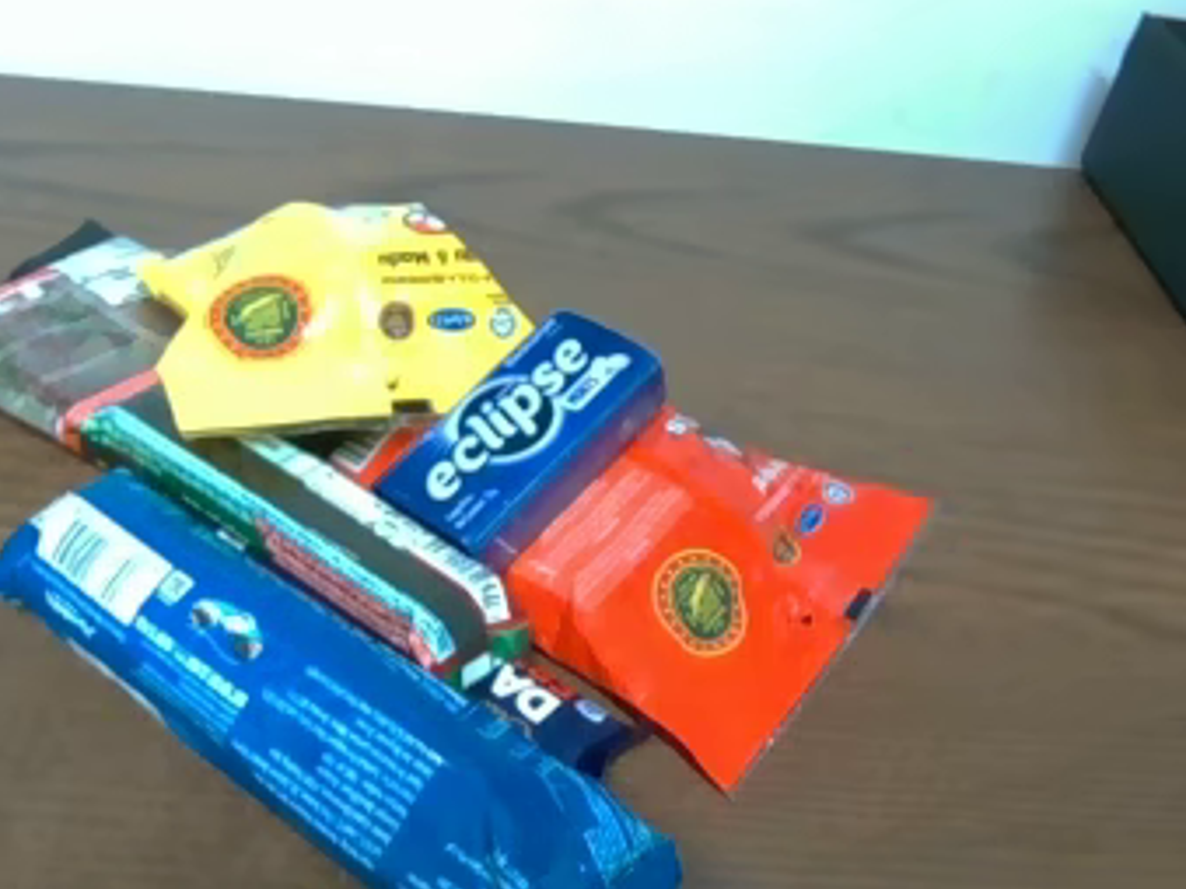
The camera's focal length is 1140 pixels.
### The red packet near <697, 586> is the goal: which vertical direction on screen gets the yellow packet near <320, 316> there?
down

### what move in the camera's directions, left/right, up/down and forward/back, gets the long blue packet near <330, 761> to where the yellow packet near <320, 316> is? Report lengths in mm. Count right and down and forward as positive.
(-16, -108, 72)

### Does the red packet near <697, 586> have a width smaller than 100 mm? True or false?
True

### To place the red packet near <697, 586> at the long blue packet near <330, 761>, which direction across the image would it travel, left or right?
left

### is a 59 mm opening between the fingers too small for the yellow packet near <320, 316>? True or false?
True

